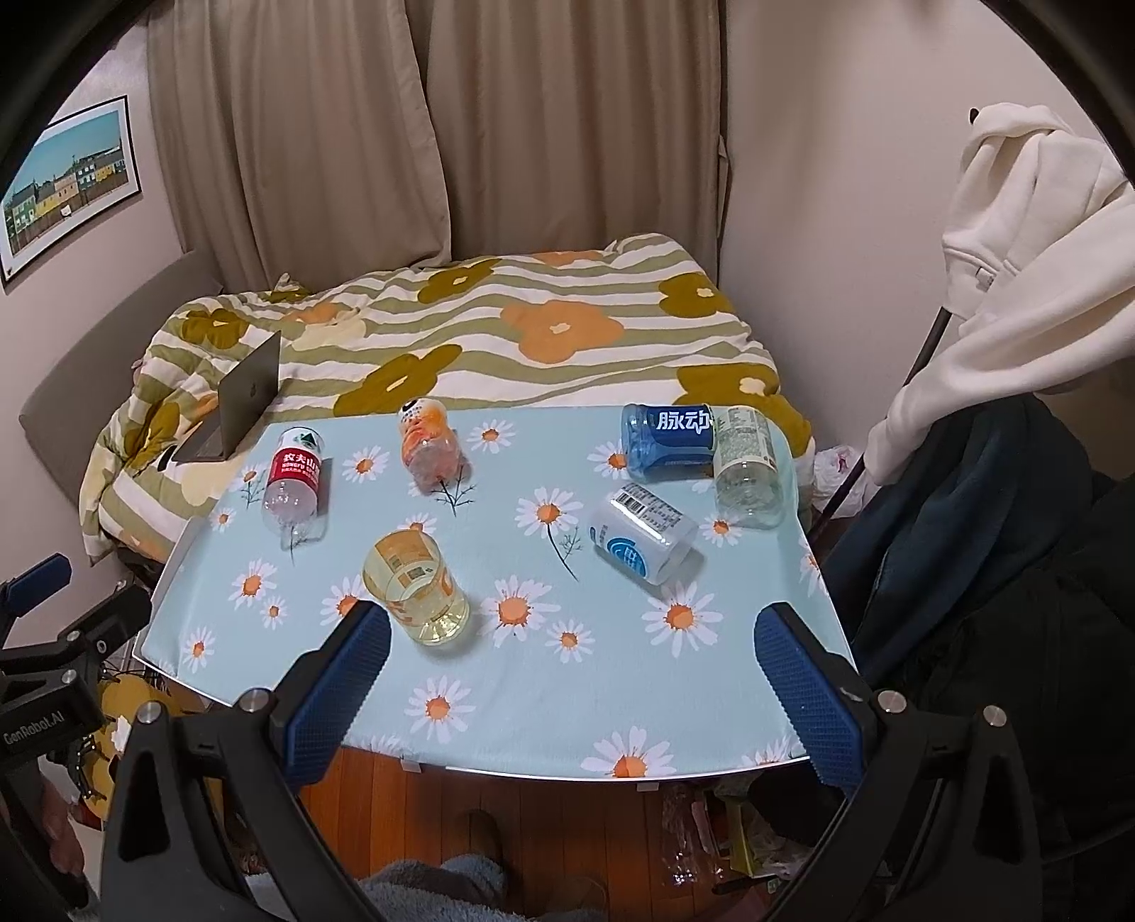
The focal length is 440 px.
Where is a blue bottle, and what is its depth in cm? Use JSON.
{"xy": [660, 437], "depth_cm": 40.0}
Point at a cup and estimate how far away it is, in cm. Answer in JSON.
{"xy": [408, 574], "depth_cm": 28.4}
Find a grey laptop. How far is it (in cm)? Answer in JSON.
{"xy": [246, 391], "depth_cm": 80.0}
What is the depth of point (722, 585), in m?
0.351
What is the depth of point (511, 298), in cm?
106.0
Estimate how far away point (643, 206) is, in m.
1.406
